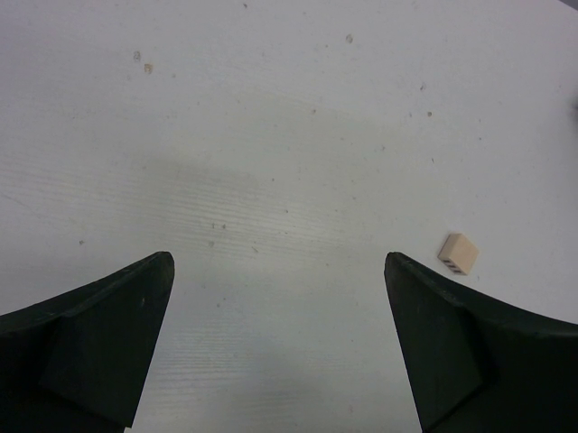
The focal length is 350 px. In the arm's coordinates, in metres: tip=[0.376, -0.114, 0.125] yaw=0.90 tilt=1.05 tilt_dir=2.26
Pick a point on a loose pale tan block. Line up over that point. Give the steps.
Loose pale tan block: pixel (458, 253)
Spot straight below the gripper: (222, 277)
Error right in the image: about 0.233 m
Error up in the image: about 0.024 m
Image right, in the arm's axes = (cos(yaw), sin(yaw)) = (cos(0.90), sin(0.90)) = (0.622, 0.783)
Image up, in the arm's axes = (-sin(yaw), cos(yaw)) = (-0.783, 0.622)
Move = error right * image right + error up * image up = 0.233 * (0.622, 0.783) + 0.024 * (-0.783, 0.622) = (0.126, 0.197) m
New position = tip + move = (0.376, -0.114) + (0.126, 0.197) = (0.502, 0.083) m
Distance to move = sqrt(0.126^2 + 0.197^2) = 0.234 m
Lined up already (within 0.02 m)? 0.234 >= 0.02, so no
